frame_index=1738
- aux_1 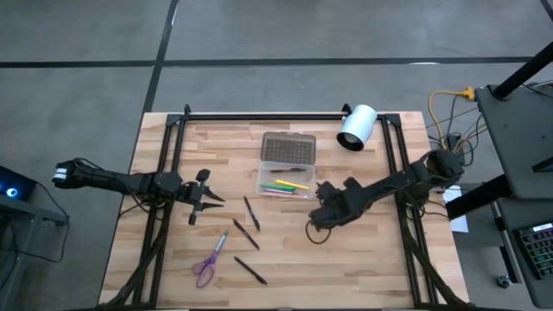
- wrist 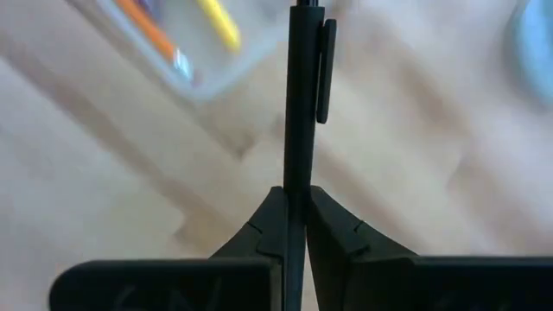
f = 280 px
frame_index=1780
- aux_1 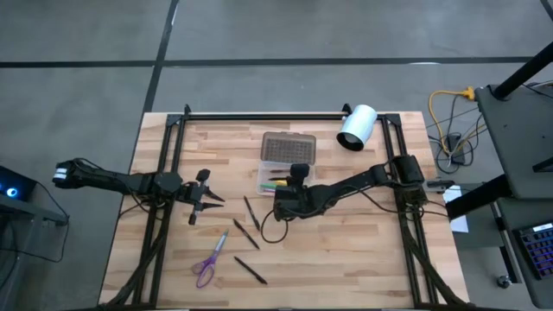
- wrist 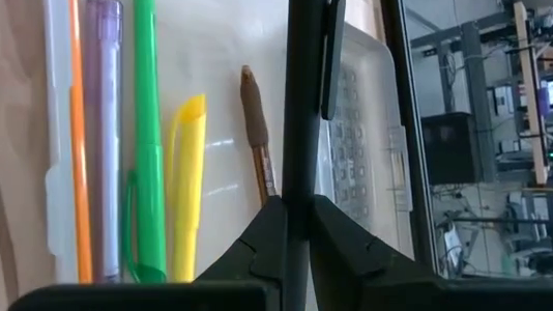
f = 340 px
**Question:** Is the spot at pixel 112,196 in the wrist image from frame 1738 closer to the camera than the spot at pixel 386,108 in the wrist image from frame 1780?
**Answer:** yes

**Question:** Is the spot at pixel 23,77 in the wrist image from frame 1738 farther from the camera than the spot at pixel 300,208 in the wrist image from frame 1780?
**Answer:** yes

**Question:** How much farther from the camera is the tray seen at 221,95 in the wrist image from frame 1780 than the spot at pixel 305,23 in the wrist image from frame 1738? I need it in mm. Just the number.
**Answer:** 110

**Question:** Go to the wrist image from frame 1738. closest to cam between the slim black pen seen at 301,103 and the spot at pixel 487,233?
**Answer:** slim black pen seen at 301,103

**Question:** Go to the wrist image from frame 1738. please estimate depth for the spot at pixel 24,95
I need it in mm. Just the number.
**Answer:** 142

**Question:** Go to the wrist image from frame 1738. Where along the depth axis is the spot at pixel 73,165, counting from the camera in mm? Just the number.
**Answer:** 146

